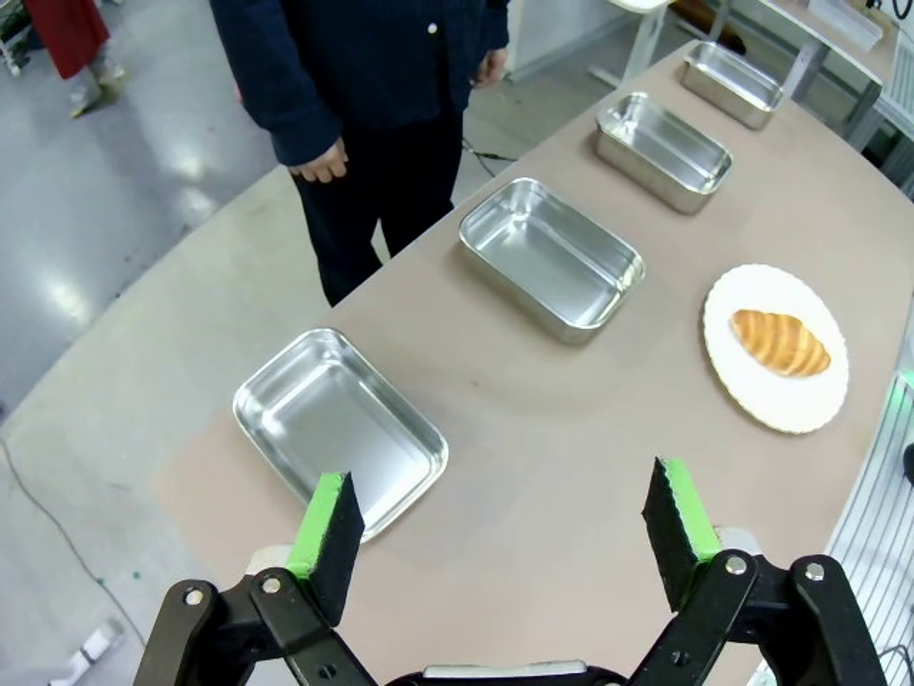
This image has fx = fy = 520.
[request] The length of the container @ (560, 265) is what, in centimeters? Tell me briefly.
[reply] About 19.0 cm.
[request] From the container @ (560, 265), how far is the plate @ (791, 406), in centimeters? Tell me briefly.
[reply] ~32.1 cm
